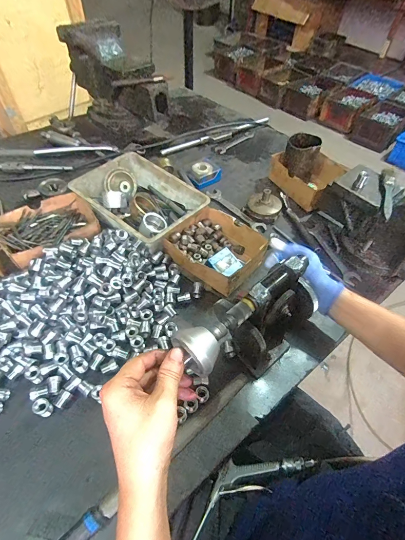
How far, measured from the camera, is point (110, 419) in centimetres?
22.7

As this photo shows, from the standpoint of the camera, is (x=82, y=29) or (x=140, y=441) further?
(x=82, y=29)

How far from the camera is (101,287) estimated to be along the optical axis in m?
0.492

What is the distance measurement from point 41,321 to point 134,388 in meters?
0.286

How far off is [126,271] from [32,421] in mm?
267

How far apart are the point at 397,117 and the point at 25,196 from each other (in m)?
2.670

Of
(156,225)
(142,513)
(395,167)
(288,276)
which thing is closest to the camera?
(142,513)

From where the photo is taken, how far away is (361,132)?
229.5 centimetres

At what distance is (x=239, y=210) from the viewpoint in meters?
0.701

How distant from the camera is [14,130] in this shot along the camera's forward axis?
6.277 ft

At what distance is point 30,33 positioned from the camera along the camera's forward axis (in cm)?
172.6

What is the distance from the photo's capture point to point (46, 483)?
1.128 ft

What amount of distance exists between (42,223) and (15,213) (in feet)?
0.169

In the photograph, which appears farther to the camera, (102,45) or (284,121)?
(284,121)

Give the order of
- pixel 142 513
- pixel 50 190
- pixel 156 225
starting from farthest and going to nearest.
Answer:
pixel 50 190 → pixel 156 225 → pixel 142 513

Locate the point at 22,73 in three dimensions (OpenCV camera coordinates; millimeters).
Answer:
(-965, -1024, 1775)

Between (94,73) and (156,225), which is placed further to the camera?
(94,73)

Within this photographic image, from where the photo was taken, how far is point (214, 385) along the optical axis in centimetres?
41.9

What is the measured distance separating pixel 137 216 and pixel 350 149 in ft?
7.073

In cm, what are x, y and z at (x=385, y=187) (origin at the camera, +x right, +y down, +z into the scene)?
(34.4, -14.7, 57.8)

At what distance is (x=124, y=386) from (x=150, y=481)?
0.076 metres

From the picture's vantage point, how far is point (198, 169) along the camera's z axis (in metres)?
0.766

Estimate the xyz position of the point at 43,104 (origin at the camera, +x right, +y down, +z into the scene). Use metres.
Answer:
(-0.925, -0.929, 1.893)
